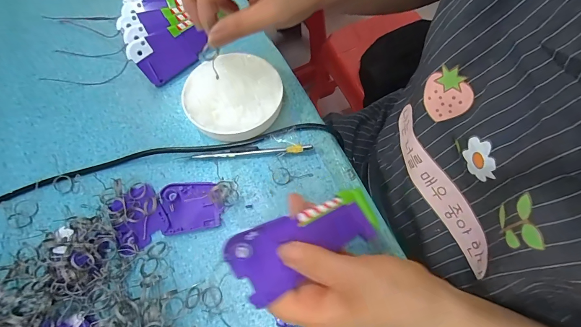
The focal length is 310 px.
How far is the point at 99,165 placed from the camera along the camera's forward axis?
13.03 inches

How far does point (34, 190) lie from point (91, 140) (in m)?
0.07

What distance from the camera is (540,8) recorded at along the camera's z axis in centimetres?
19.0

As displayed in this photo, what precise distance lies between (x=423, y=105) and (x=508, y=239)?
0.12 metres

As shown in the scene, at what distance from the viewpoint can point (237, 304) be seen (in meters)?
0.28

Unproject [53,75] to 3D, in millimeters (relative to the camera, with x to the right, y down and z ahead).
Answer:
(-290, -108, 377)

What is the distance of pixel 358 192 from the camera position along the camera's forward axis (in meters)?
0.26

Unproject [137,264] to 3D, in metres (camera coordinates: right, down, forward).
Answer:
(-0.143, 0.095, 0.287)

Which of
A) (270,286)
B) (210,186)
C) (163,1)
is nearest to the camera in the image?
(270,286)

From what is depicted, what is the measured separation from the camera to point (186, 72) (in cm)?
37.7

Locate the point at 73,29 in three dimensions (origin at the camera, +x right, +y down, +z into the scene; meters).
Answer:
(-0.290, -0.178, 0.410)

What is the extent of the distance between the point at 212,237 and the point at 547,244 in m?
0.26

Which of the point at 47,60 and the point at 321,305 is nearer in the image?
the point at 321,305

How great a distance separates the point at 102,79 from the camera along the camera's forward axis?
37.7cm

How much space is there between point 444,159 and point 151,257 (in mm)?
283

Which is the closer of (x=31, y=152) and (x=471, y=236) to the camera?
(x=471, y=236)

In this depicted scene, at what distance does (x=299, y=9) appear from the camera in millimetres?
270

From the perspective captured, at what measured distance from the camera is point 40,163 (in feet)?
1.10

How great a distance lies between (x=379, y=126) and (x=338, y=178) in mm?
200

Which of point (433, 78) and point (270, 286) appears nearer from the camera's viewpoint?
point (270, 286)

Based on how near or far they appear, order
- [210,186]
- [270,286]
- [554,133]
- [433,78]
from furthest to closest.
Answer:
[210,186] > [433,78] > [270,286] > [554,133]

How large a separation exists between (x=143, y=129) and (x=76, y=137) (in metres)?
0.07

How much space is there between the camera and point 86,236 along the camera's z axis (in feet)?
0.94
